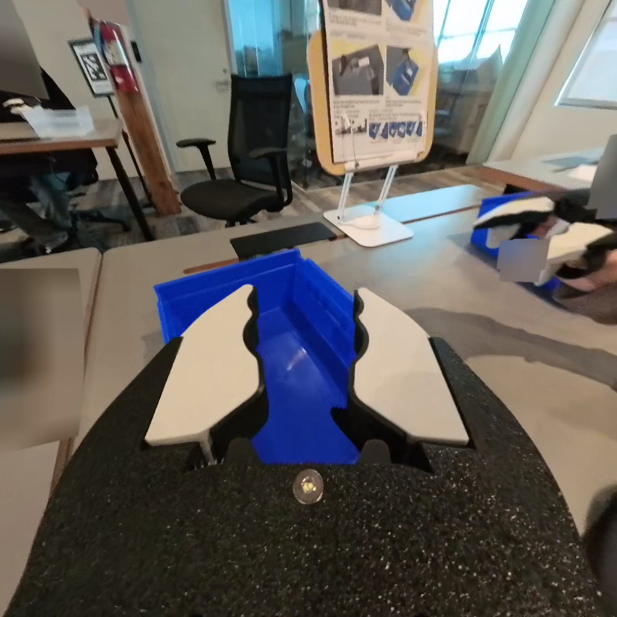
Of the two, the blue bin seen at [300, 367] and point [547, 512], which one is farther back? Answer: the blue bin seen at [300, 367]
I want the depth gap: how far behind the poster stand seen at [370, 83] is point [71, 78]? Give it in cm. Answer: 195.6 centimetres
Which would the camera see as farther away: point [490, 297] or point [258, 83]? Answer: point [258, 83]
